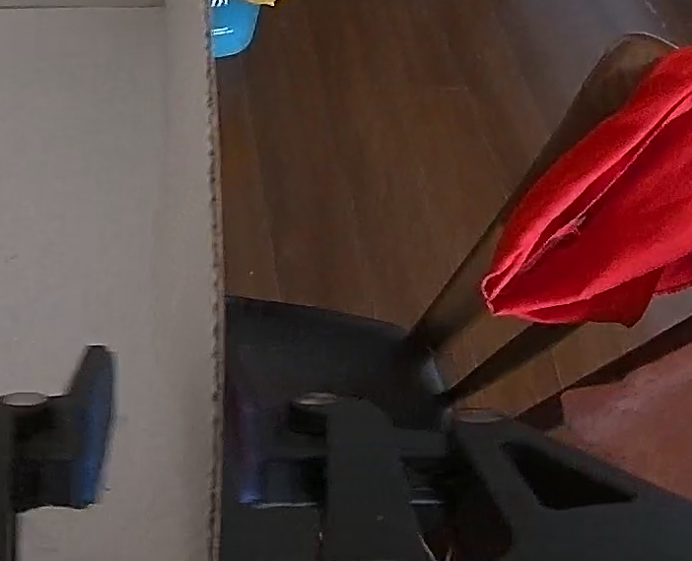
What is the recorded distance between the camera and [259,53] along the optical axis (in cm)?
127.9

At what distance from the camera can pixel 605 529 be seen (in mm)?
69

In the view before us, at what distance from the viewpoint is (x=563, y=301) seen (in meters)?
0.406

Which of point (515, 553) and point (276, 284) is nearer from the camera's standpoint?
point (515, 553)

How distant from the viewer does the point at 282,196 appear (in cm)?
115.2

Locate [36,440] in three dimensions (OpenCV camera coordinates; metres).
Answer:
(-0.038, 0.021, 0.086)

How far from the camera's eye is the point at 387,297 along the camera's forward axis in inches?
43.83

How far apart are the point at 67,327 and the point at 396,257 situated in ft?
3.138

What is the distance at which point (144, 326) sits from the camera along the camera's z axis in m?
0.214

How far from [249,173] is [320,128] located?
0.159 m

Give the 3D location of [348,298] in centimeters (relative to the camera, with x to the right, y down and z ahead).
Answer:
(0.4, 2.7, 109.7)

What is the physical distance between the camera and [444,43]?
1.398 meters

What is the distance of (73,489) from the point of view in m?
0.086

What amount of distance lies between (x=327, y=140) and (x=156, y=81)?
0.963m

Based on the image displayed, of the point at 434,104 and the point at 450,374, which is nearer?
the point at 450,374

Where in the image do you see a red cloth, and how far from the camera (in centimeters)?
(659, 203), 35.1 centimeters

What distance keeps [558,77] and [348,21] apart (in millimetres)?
453

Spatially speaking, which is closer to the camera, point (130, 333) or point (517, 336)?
point (130, 333)
